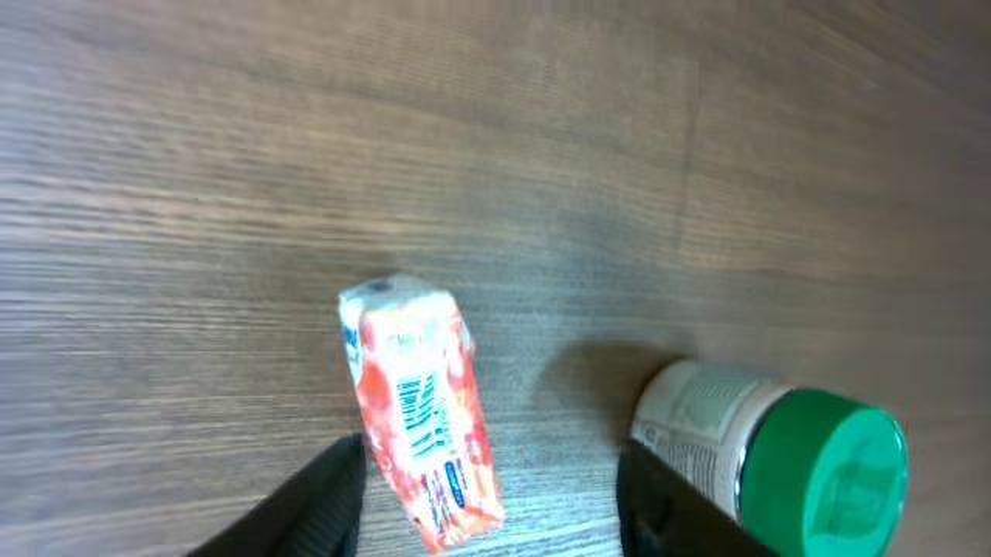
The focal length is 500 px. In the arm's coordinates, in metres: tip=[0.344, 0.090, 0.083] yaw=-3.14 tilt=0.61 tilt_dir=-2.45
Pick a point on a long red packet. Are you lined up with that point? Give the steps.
Long red packet: at (408, 339)
Spot straight below the gripper: (423, 408)
Offset right in the image ≈ -0.004 m
Offset up in the image ≈ 0.018 m
Image right, in the arm's axes = (cos(yaw), sin(yaw)) = (cos(-3.14), sin(-3.14)) = (-1.000, -0.002)
Image up, in the arm's axes = (-sin(yaw), cos(yaw)) = (0.002, -1.000)
Move = offset right × image right + offset up × image up = -0.004 × (-1.000, -0.002) + 0.018 × (0.002, -1.000) = (0.004, -0.018) m
Goal = tip + move = (0.344, 0.090) + (0.004, -0.018) = (0.348, 0.072) m
Distance to move = √(0.004² + (-0.018)²) = 0.018 m
Lined up (within 0.02 m)? 0.018 < 0.02, so yes
